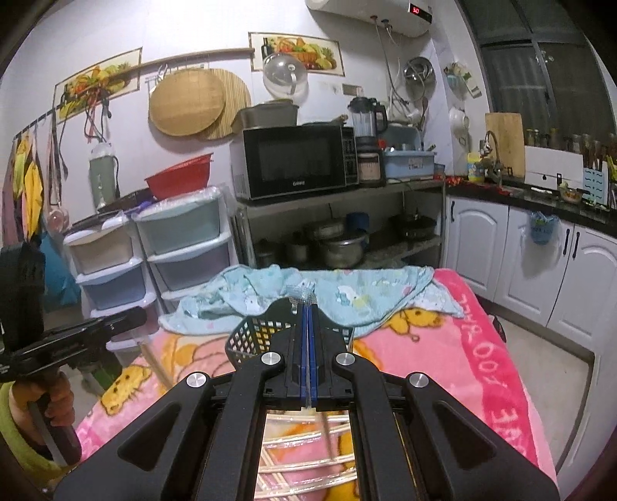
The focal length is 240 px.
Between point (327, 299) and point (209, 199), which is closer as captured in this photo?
point (327, 299)

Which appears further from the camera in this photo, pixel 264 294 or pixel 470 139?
pixel 470 139

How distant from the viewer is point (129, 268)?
692mm

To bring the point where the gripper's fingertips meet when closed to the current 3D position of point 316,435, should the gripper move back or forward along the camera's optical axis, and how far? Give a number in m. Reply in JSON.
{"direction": "forward", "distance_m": 0.130}

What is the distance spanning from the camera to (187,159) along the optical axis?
0.965m

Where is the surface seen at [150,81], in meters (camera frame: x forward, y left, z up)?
(0.742, 0.772, 0.851)

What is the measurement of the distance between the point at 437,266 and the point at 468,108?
1.295 meters

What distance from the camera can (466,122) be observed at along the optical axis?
3.961ft

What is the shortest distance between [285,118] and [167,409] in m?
0.920

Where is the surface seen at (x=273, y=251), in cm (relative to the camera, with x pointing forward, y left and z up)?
(113.5, 15.8, 1.0)

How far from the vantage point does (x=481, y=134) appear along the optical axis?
1.264 meters

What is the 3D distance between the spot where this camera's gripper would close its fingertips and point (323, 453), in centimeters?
25.5

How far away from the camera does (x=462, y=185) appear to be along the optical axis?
43.87 inches

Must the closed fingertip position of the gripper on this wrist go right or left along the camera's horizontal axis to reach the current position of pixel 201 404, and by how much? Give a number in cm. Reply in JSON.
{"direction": "left", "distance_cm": 3.3}

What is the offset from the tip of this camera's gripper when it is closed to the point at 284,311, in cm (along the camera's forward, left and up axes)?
(21.5, 3.3, -5.1)

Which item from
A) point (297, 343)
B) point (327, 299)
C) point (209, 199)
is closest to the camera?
point (297, 343)

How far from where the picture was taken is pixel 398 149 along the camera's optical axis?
1153 millimetres

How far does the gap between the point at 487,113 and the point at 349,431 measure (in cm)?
200.9

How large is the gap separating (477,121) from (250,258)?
6.160 ft

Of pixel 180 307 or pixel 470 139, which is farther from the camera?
pixel 470 139

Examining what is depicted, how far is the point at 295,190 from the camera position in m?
0.858

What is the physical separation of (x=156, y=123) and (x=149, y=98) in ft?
0.505

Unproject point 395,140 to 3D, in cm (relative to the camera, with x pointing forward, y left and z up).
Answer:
(119.9, -51.5, 65.6)

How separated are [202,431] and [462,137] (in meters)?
2.015

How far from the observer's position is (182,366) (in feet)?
1.343

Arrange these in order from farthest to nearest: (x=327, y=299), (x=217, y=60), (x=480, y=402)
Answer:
(x=217, y=60) > (x=327, y=299) > (x=480, y=402)

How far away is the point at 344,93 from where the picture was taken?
1200 millimetres
